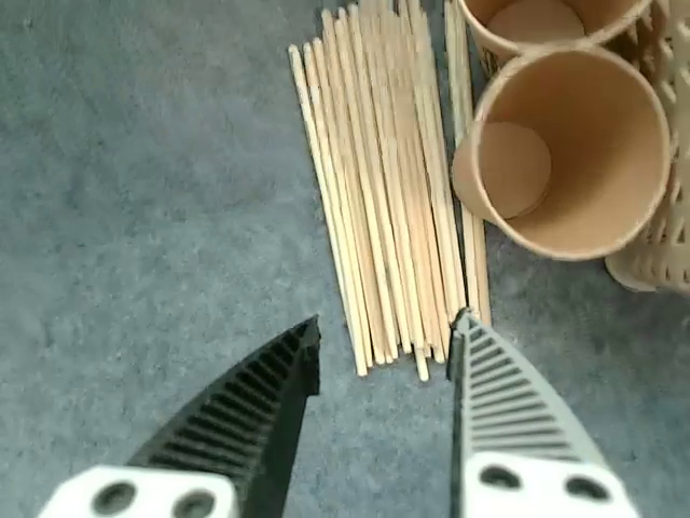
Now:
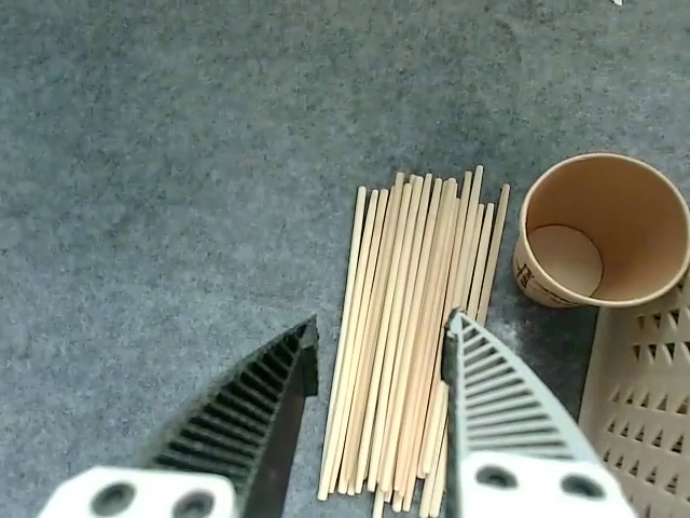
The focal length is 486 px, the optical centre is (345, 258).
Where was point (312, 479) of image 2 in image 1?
[348, 359]
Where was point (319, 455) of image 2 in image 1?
[347, 335]
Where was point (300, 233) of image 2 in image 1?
[250, 129]
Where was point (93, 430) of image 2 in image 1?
[136, 384]
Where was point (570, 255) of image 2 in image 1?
[543, 33]
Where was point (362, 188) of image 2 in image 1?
[293, 48]
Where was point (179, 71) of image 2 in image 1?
[63, 4]
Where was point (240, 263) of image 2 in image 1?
[204, 183]
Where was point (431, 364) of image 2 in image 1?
[427, 206]
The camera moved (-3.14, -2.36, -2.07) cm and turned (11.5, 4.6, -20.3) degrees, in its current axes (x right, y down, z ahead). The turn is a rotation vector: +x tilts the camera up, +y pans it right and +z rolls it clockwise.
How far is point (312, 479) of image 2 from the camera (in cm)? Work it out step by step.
Match in image 1: (348, 359)
Lens distortion: small
Corrected for the turn = (348, 359) rotated by (-11.5, -4.6, 20.3) degrees = (253, 453)
Shift in x = 253 - 312 = -59 px
Pixels from centre = 253 - 345 = -92 px
Depth = (focal length * move right - pixels from centre * move ahead) / shift = (486 * (-3.14) - (-92) * (-2.07)) / (-59) = (-1526.04 - 190.44) / (-59) = -1716.48 / (-59) = 29.1 cm
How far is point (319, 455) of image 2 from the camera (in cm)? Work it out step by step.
Match in image 1: (347, 335)
Lens distortion: small
Corrected for the turn = (347, 335) rotated by (-11.5, -4.6, 20.3) degrees = (261, 427)
Shift in x = 261 - 319 = -58 px
Pixels from centre = 261 - 345 = -84 px
Depth = (focal length * move right - pixels from centre * move ahead) / shift = (486 * (-3.14) - (-84) * (-2.07)) / (-58) = (-1526.04 - 173.88) / (-58) = -1699.92 / (-58) = 29.3 cm
